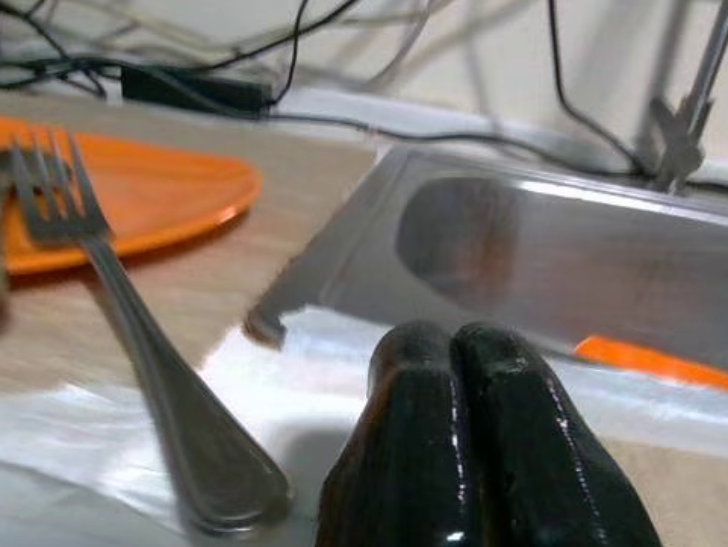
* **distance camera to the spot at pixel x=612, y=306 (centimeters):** 57
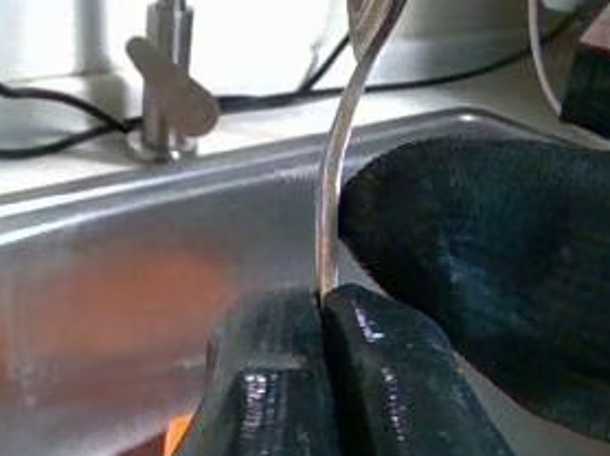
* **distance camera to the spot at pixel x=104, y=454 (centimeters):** 52
